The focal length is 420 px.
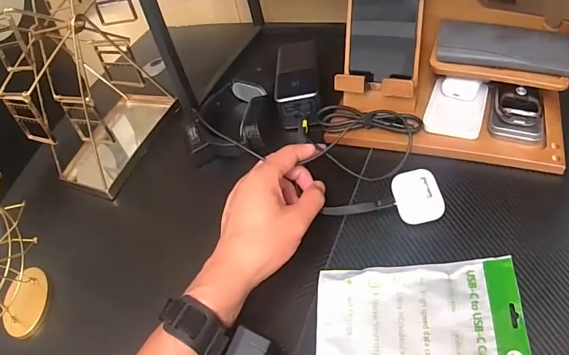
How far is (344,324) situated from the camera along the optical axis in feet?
1.057

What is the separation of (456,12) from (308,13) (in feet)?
1.237

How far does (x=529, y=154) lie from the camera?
38.0 cm

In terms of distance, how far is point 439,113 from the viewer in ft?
1.408

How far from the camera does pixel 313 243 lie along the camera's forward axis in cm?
38.9

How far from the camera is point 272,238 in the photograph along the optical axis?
35.1 cm

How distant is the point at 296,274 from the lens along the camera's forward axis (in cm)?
37.8

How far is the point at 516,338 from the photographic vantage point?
275 millimetres

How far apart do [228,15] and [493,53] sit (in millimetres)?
512

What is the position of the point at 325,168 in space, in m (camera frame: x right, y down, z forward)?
(0.043, -0.009, 0.443)

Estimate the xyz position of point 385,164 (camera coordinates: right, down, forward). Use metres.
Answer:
(0.108, -0.014, 0.439)

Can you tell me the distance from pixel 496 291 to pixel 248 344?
212mm

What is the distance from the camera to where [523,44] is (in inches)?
14.89

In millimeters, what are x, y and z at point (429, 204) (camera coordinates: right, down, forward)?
(135, 24, 370)

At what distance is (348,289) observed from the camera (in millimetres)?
344

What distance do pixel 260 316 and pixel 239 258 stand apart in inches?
2.42
